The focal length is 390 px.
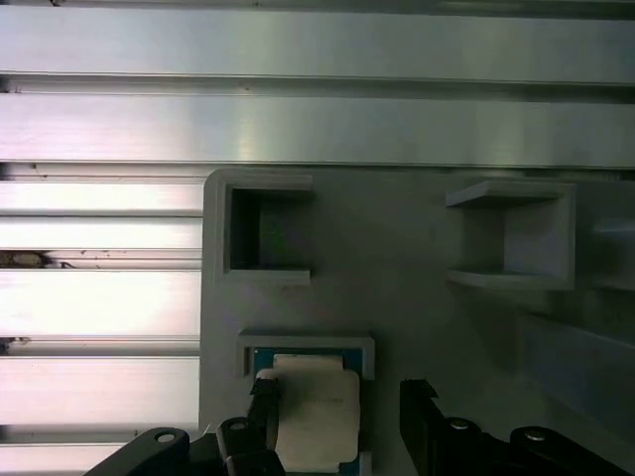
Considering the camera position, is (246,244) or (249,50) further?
(249,50)

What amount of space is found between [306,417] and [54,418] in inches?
4.65

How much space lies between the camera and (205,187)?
0.173 metres

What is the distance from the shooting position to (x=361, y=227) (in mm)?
174

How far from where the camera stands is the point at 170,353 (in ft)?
0.586

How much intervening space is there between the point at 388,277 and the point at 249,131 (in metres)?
0.091

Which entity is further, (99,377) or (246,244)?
(99,377)

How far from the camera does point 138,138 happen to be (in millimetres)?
178

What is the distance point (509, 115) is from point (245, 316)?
153mm

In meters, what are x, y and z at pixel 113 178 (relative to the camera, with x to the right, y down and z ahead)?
(-0.094, -0.029, 0.179)

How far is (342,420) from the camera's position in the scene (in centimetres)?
16.0

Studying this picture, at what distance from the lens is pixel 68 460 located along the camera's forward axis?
17.9 cm

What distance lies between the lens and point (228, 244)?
13.5 centimetres

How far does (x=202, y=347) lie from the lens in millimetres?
173

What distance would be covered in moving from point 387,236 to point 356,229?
0.046 ft

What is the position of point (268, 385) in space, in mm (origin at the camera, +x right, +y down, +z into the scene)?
(-18, 52, 143)

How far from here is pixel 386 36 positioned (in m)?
0.181

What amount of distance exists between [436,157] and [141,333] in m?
0.158

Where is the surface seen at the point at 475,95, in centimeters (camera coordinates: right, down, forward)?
(7.4, -6.9, 18.3)

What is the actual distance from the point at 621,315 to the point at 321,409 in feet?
0.472
